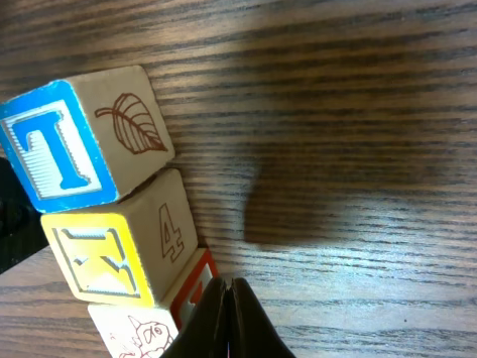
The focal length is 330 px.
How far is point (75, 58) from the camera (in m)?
0.103
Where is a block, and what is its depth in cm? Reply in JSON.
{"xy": [81, 130], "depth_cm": 7.5}
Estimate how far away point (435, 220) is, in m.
0.087
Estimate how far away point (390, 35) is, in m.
0.074
